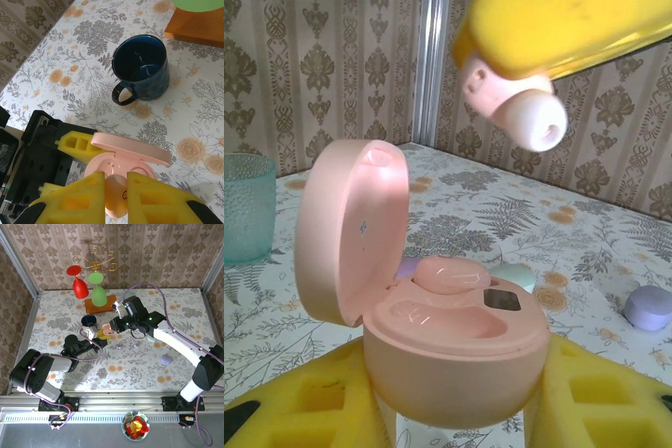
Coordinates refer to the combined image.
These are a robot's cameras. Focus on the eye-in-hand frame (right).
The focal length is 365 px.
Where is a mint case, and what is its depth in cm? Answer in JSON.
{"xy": [520, 273], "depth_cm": 37.3}
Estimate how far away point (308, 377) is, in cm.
6.8
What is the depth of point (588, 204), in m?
0.646
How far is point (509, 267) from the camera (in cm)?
38.5
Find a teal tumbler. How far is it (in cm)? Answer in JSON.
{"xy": [233, 204], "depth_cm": 32.8}
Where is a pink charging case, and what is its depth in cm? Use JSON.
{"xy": [450, 360], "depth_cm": 5.9}
